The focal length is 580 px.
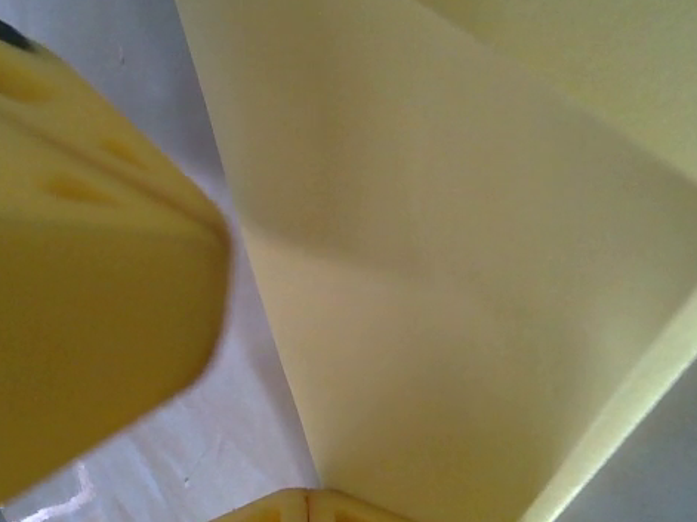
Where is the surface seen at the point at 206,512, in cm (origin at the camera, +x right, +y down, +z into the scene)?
(-3.0, 5.3, 11.7)

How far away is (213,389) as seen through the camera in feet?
0.355

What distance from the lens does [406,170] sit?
0.228ft

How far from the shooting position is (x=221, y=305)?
2.17 inches

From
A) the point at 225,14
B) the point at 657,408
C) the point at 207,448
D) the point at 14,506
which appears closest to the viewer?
the point at 657,408

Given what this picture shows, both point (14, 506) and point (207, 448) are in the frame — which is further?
point (14, 506)

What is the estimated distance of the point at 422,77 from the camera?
2.63 inches

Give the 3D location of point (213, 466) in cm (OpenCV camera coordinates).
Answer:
(-2.7, 4.1, 11.2)

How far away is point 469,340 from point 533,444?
0.043ft

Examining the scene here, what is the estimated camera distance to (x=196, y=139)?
0.100 m

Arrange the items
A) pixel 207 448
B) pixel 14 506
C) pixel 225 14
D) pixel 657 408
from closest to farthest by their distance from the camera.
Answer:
pixel 657 408 < pixel 225 14 < pixel 207 448 < pixel 14 506

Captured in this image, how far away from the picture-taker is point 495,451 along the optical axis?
2.63 inches

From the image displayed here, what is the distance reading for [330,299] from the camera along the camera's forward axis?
0.081 meters

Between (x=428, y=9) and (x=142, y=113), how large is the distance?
66 millimetres

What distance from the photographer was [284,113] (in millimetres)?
82

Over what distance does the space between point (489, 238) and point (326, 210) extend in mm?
24

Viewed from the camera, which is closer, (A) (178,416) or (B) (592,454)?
(B) (592,454)

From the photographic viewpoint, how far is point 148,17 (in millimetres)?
105

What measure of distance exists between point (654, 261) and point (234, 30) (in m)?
0.065

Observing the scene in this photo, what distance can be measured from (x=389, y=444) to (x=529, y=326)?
0.027 metres

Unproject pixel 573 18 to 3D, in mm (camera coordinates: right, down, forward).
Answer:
(20, -22, 56)

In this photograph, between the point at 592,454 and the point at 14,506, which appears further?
the point at 14,506
